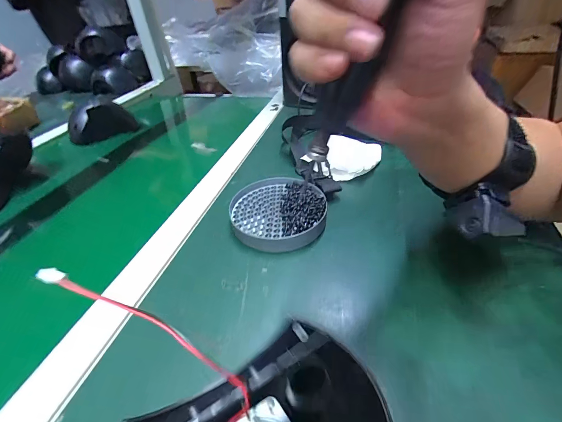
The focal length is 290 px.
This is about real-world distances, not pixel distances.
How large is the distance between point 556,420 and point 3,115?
89.3 cm

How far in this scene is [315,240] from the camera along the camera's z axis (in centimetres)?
31.7

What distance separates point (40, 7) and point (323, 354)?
1.31m

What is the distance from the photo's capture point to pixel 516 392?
0.20 metres

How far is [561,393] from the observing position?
193mm

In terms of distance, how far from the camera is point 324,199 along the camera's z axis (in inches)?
13.23

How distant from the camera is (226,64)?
2.979 ft

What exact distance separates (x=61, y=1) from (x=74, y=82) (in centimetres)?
26.5

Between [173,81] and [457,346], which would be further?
[173,81]

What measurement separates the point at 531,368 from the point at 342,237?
186mm

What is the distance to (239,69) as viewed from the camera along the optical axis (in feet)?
2.96

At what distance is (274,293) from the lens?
277 mm

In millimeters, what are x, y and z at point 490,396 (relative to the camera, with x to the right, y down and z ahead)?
(142, 125, 196)

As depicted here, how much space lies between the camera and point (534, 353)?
214 mm

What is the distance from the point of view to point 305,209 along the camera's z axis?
0.33 metres

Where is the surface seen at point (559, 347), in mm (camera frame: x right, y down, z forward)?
(209, 103, 217)

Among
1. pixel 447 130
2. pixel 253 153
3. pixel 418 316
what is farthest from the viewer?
pixel 253 153

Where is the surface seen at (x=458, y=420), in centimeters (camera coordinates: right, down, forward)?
(11.6, 13.8, 19.0)

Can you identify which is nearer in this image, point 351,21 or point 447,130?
point 351,21

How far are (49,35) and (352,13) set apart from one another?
1304 millimetres

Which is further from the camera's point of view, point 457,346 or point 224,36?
point 224,36

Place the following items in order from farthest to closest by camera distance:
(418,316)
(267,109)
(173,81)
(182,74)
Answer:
1. (182,74)
2. (173,81)
3. (267,109)
4. (418,316)

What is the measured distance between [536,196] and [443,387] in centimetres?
19.4
